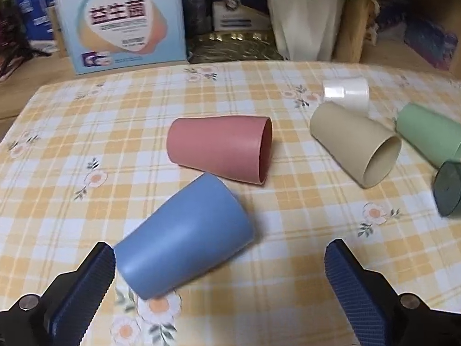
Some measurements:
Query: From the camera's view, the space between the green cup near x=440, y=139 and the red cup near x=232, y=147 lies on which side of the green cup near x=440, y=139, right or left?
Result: left
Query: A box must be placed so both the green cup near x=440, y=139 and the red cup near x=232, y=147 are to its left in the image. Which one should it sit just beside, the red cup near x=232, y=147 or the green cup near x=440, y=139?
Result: the green cup
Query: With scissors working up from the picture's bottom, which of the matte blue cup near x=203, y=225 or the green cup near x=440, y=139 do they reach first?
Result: the matte blue cup
